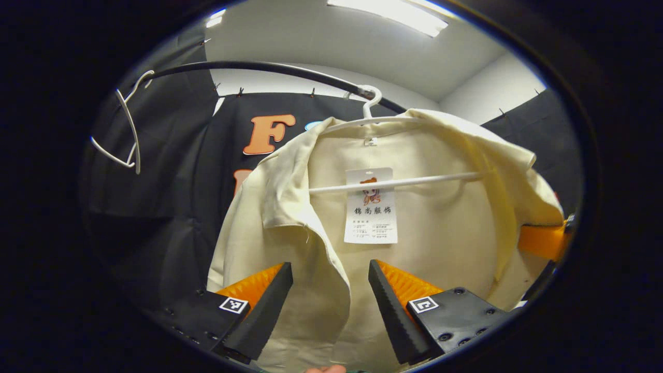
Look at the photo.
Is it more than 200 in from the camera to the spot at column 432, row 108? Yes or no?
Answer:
No.
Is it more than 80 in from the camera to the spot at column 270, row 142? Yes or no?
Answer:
No.
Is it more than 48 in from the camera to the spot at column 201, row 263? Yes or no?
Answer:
No.
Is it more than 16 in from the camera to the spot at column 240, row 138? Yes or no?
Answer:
Yes.
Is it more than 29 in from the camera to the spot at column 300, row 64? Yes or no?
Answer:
Yes.
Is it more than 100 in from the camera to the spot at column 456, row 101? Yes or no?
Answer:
No.
